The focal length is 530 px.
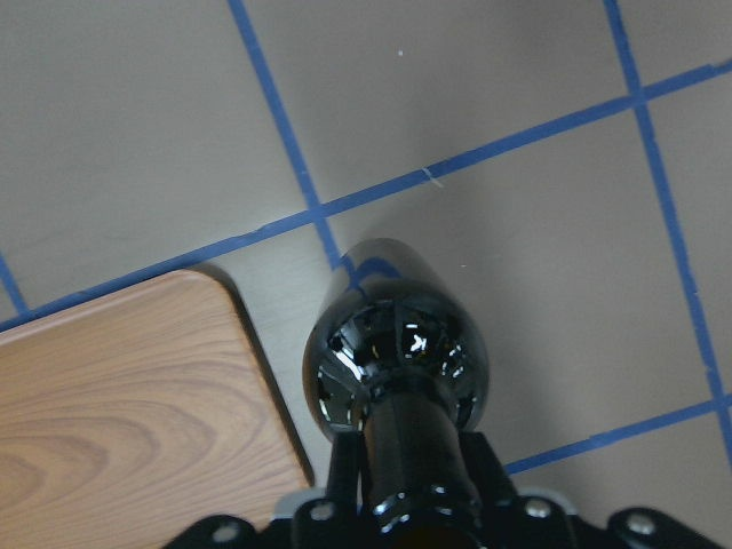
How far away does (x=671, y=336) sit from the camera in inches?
15.71

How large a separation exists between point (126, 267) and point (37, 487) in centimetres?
20.3

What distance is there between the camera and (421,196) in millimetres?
384

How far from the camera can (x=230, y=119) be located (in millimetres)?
378

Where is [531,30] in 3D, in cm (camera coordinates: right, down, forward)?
(11.0, -16.7, 36.3)

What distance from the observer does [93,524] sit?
43.5 centimetres

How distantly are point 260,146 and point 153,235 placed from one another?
4.08 inches

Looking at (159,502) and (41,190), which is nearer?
(41,190)

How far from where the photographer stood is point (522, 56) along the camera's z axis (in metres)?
0.366

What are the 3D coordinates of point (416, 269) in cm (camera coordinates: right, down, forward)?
(2.3, -0.2, 26.0)

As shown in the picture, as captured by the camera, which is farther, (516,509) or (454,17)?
(454,17)

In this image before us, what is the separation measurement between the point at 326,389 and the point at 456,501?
87 mm

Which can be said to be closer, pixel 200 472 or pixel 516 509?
pixel 516 509

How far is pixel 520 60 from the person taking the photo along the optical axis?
366mm

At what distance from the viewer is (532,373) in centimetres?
40.6

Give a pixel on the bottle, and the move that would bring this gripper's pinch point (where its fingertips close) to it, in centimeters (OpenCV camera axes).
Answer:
(400,355), offset (-0.1, -3.0, 2.4)

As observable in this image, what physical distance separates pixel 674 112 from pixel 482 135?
13.5 cm

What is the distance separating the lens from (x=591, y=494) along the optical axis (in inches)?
16.65
